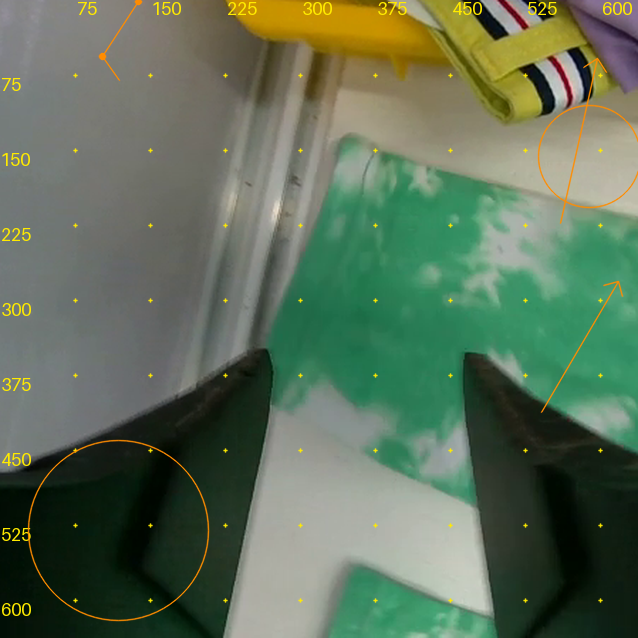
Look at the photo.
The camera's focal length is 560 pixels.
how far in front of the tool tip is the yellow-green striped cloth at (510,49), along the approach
It's 8.3 centimeters.
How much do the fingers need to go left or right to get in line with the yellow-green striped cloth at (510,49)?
It's 4.2 centimeters to the right.
